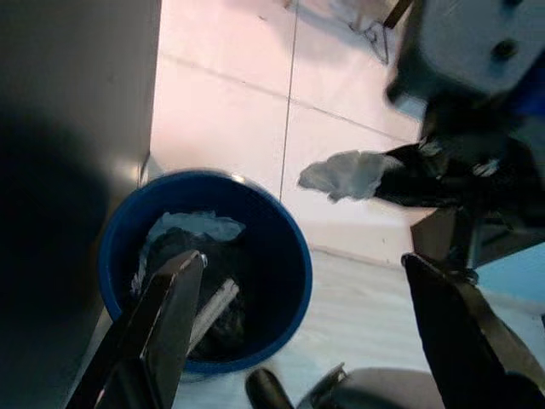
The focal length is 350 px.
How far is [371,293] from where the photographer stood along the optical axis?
82.5cm

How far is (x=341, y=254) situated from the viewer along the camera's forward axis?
2.847 feet

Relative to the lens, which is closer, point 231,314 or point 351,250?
point 231,314

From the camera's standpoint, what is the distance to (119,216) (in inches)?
17.99

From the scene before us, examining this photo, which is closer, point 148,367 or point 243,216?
point 148,367

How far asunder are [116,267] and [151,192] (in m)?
0.12

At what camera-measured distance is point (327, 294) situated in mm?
790

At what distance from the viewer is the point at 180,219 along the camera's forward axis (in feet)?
1.92

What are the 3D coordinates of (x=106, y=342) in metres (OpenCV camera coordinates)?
(-0.035, 0.029, 0.072)

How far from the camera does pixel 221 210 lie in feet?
2.01

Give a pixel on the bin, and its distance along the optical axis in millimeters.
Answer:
[289, 255], 568 millimeters

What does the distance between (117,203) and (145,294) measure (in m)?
0.54

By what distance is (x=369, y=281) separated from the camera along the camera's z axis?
0.84 metres

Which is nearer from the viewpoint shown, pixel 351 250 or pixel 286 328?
pixel 286 328

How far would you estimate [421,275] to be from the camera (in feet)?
0.34

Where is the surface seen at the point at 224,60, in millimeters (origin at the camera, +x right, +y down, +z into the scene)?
(-170, -473, 1155)

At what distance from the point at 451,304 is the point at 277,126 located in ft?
3.31

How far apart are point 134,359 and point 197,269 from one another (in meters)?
0.04
